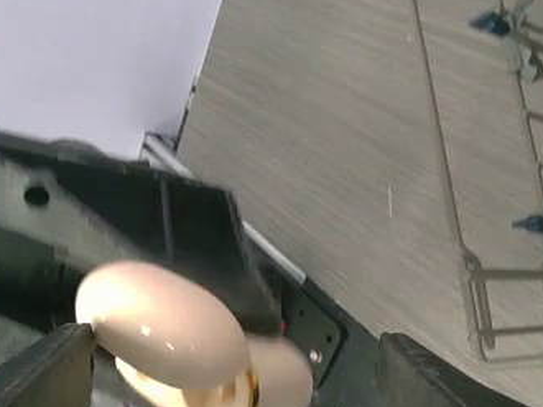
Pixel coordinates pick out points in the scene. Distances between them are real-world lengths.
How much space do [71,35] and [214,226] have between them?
0.572 m

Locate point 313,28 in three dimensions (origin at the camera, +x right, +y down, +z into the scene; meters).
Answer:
(0.037, -0.154, 0.595)

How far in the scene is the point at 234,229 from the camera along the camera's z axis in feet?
0.688

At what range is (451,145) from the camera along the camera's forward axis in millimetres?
474

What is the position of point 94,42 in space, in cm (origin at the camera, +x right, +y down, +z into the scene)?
(-19.8, -17.8, 72.9)

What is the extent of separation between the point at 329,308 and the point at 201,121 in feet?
0.925

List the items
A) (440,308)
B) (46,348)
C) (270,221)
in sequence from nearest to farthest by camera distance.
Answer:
1. (46,348)
2. (440,308)
3. (270,221)

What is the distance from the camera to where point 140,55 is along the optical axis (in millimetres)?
768

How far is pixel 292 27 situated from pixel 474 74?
209mm

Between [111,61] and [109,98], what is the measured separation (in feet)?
0.143

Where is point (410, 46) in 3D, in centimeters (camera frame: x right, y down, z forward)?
(10.5, -11.8, 50.9)

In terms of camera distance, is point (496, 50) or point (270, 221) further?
point (270, 221)

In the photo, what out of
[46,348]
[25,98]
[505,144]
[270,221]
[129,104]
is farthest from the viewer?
[129,104]

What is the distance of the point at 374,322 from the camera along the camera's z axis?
515mm

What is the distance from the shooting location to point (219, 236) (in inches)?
8.07

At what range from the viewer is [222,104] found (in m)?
0.697

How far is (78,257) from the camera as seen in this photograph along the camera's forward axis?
18.1cm

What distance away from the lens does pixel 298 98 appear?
23.79 inches

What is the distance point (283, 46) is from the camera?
0.626 metres

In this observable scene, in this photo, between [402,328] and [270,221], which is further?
[270,221]

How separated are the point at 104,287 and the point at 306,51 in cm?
48.1

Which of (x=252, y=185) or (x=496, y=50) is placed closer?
(x=496, y=50)

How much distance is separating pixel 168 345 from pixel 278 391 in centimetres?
2.9
